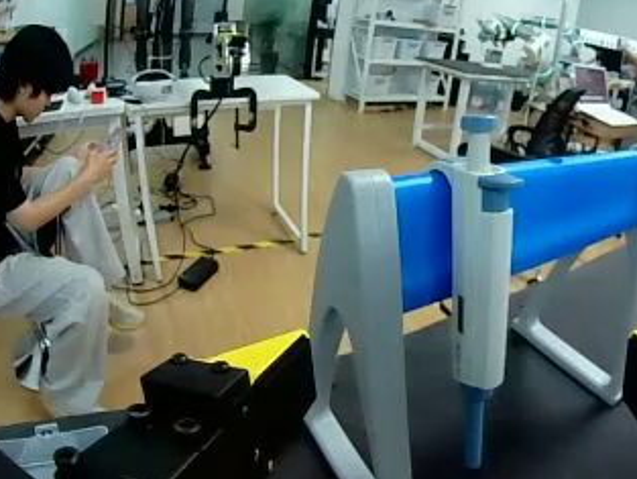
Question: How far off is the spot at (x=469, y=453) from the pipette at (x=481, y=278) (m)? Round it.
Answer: The distance is about 0.13 meters.

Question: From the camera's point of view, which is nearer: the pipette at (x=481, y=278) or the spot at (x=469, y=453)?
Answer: The pipette at (x=481, y=278) is nearer.

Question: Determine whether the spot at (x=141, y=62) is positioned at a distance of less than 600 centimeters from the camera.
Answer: Yep.

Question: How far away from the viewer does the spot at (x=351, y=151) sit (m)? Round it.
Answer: I'd estimate 3.29 meters.

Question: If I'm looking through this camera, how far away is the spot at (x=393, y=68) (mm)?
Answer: Around 4373 millimeters.

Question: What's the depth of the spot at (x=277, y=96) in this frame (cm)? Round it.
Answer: It's about 166 centimeters away.

